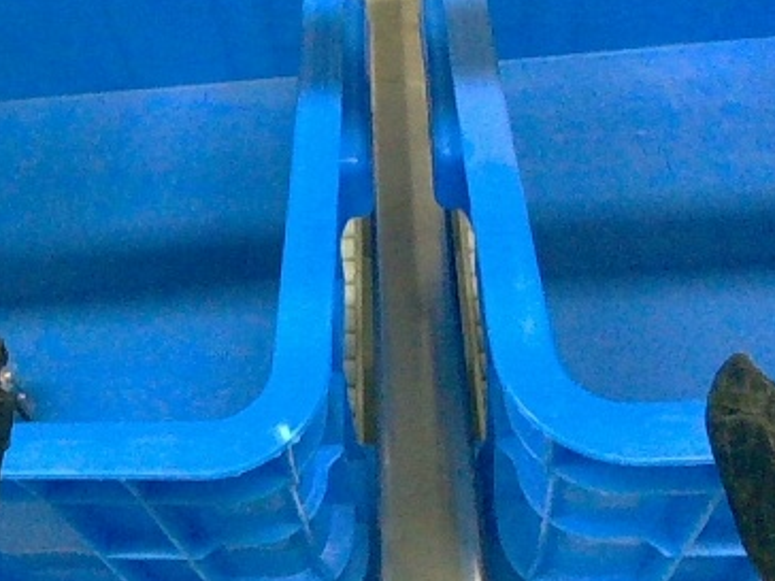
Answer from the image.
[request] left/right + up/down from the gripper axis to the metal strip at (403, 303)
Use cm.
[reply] 4.4 cm right, 17.4 cm down
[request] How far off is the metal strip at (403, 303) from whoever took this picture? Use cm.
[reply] 40.1 cm
